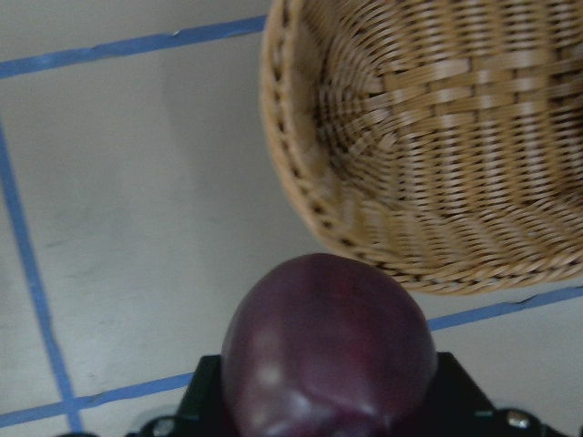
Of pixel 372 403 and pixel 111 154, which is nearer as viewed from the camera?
pixel 372 403

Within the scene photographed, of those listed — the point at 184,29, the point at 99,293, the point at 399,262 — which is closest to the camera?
the point at 399,262

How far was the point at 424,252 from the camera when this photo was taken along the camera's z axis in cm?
26.4

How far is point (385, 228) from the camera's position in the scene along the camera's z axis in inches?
10.91

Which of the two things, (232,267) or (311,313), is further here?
(232,267)

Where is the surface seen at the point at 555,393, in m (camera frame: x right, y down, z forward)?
(0.215, 0.144, 0.346)

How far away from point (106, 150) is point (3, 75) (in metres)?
0.079

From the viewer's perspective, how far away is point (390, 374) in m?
0.129

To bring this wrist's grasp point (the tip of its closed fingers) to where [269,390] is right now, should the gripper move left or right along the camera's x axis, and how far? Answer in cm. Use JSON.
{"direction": "left", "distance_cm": 1.9}

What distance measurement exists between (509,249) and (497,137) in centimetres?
8.5

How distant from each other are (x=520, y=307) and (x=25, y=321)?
14.50 inches

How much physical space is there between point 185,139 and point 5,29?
0.131 metres

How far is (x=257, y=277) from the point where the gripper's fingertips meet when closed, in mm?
153

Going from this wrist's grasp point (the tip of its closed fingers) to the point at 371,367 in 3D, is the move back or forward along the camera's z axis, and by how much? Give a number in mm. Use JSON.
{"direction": "back", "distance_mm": 32}

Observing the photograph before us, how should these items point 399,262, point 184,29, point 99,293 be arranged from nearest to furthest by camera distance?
point 399,262 → point 184,29 → point 99,293

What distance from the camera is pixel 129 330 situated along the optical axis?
0.304 m

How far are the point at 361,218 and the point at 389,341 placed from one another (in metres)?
0.148

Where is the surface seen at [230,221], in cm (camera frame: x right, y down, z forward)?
(-4.5, 0.2, 29.9)

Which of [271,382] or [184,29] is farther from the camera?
[184,29]

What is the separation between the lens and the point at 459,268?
10.05 inches

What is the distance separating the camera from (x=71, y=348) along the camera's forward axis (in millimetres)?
302

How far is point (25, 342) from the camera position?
299mm

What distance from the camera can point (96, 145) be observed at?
0.283 m

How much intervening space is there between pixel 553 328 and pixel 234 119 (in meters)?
0.296

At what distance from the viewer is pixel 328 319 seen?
0.448 ft

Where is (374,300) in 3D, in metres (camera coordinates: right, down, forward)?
(0.028, 0.028, 0.144)

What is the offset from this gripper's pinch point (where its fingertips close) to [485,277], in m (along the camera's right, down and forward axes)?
(0.103, -0.023, 0.093)
